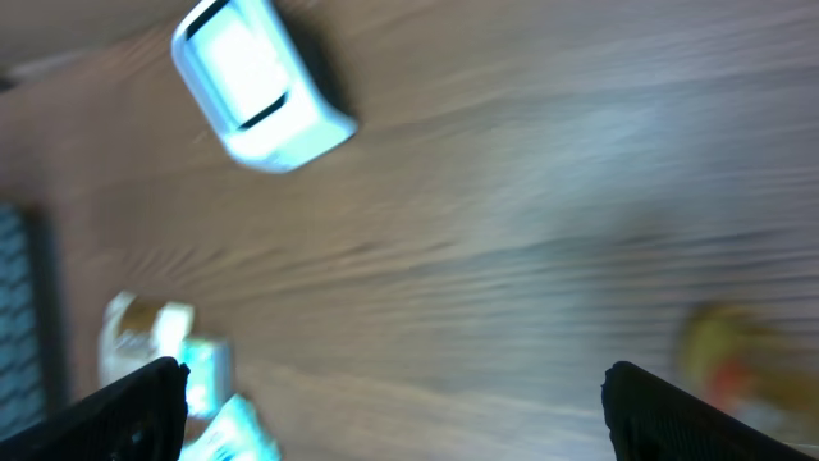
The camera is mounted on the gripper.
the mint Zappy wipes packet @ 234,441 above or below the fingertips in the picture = below
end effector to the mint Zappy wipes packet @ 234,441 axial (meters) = 0.215
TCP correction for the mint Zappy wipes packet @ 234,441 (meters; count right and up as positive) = [-0.174, -0.296]
